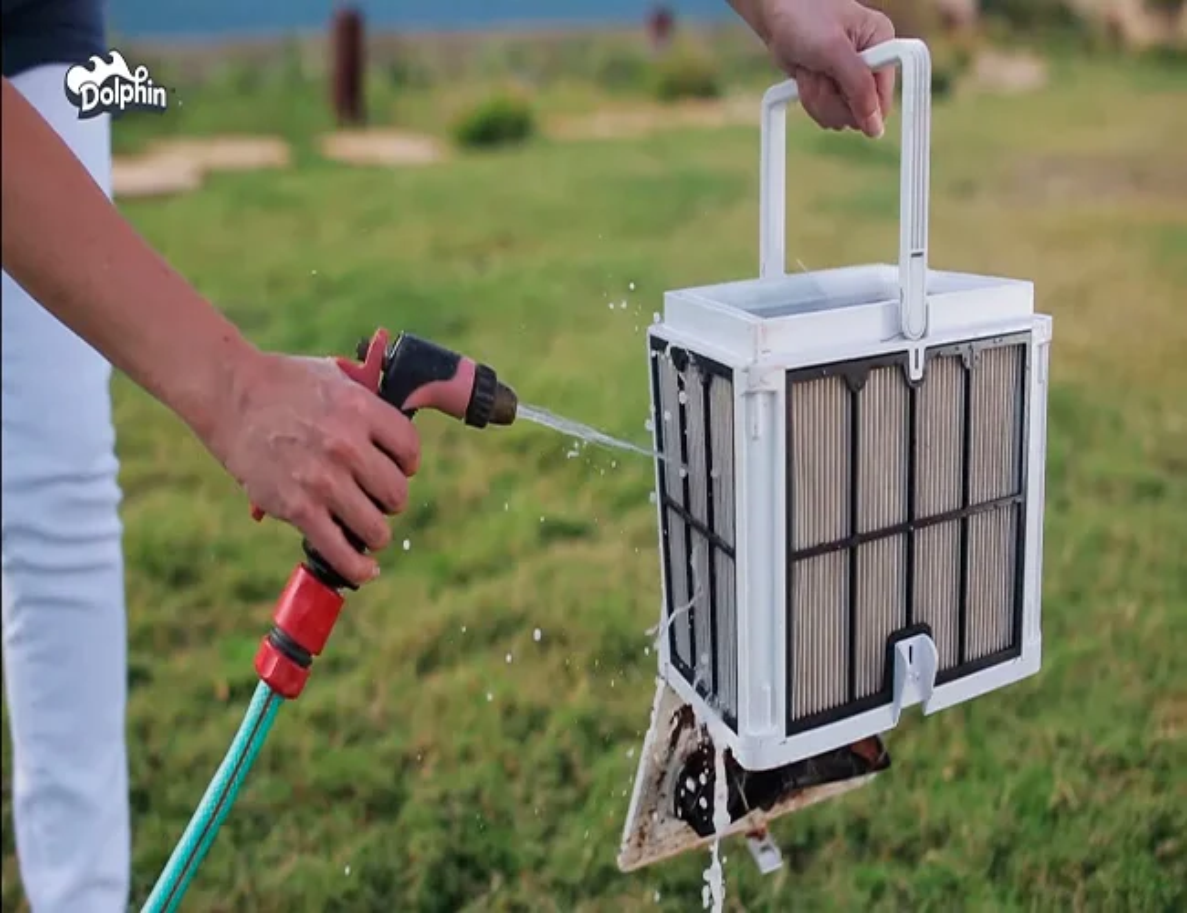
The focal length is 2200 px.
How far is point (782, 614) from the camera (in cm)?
122.2
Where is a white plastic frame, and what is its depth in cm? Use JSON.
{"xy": [758, 419], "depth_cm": 118.6}
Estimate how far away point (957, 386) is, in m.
1.26
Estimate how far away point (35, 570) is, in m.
1.48
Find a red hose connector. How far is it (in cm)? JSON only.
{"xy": [296, 632], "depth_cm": 116.9}
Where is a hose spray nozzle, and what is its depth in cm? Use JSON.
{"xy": [428, 382], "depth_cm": 116.0}
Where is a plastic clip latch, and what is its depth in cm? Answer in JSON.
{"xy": [913, 672], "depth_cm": 127.6}
